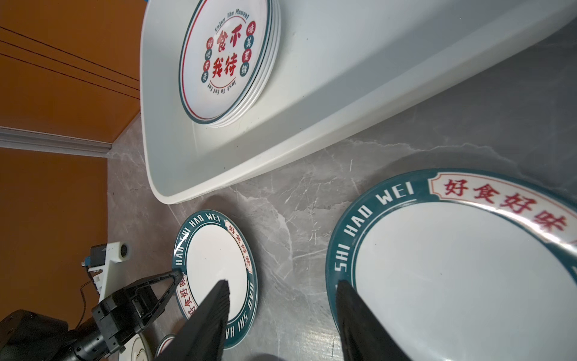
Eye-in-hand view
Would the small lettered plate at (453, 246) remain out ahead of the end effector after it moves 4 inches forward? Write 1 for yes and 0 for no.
0
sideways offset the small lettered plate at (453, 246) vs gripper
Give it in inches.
To line the gripper up with the small lettered plate at (453, 246), it needs to move 5.1 inches to the right.
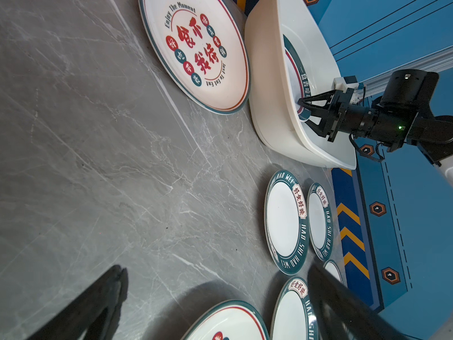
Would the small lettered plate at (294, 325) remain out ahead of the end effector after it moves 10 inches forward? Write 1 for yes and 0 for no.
0
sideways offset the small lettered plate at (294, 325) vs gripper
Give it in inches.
To line the gripper up with the small lettered plate at (294, 325), it needs to move 5.8 inches to the right.
